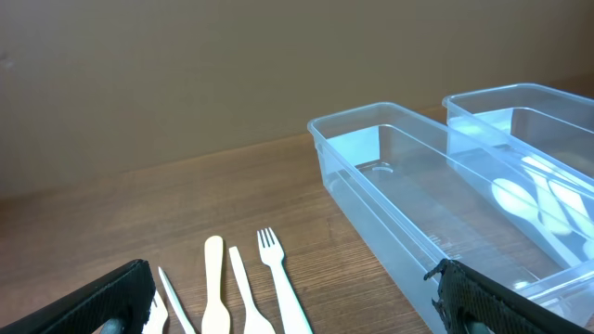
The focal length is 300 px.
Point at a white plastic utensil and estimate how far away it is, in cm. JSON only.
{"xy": [215, 318], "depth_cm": 28.4}
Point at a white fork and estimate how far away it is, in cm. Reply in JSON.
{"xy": [285, 291], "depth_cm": 30.0}
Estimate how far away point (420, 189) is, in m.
0.409
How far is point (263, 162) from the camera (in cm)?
55.2
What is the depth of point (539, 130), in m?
0.406
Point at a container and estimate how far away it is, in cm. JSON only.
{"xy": [436, 200], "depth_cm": 38.5}
